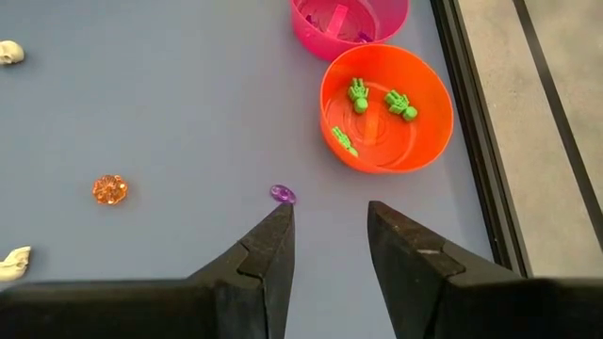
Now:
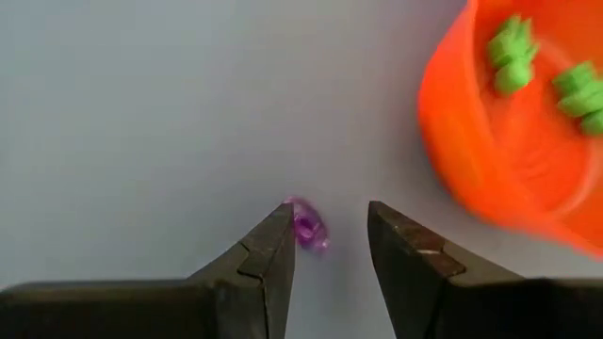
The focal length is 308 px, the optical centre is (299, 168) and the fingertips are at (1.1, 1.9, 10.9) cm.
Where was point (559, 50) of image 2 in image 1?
[381, 86]
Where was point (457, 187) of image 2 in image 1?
[345, 161]
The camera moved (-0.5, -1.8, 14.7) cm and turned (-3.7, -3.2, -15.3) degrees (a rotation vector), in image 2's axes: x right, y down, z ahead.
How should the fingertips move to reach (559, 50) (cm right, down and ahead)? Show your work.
In image 1: (381, 86)
Lens distortion: small
Corrected for the turn = (381, 86) rotated by (3.7, 3.2, 15.3) degrees = (423, 91)
Parallax in x = 423 - 559 = -136 px
Pixels from centre = 423 - 299 = 124 px
Depth = (focal length · move right - pixels from centre · move ahead) / parallax = (308 · (-0.5) - 124 · 14.7) / (-136) = (-154 - 1822.8) / (-136) = -1976.8 / (-136) = 14.5 cm
Right of the camera ≈ 12.4 cm
Down from the camera ≈ -5.6 cm
Offset = (right, down, depth) - fingertips = (12.4, -5.6, 14.5) - (1.1, 1.9, 10.9) = (11.3, -7.5, 3.6) cm
Would closing now pinch that exact spot? no
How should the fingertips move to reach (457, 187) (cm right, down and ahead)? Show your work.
In image 1: (345, 161)
Lens distortion: small
Corrected for the turn = (345, 161) rotated by (3.7, 3.2, 15.3) degrees = (366, 156)
Parallax in x = 366 - 457 = -91 px
Pixels from centre = 366 - 299 = 67 px
Depth = (focal length · move right - pixels from centre · move ahead) / parallax = (308 · (-0.5) - 67 · 14.7) / (-91) = (-154 - 984.9) / (-91) = -1138.9 / (-91) = 12.5 cm
Right of the camera = (x - centre x) · depth / focal length = (457 - 299) · 12.5 / 308 = 6.4 cm
Down from the camera = (y - centre y) · depth / focal length = (187 - 168) · 12.5 / 308 = 0.8 cm
Offset = (right, down, depth) - fingertips = (6.4, 0.8, 12.5) - (1.1, 1.9, 10.9) = (5.3, -1.1, 1.6) cm
Would closing now pinch that exact spot? no
